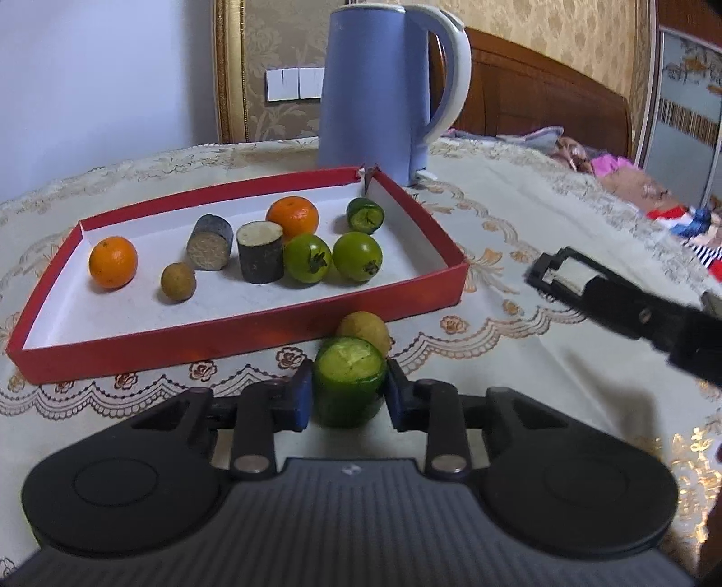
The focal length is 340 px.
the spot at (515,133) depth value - 107.7 cm
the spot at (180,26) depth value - 61.4 cm
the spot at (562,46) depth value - 107.5 cm
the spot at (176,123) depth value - 77.3 cm
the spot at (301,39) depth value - 71.4 cm
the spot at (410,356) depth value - 19.1 cm
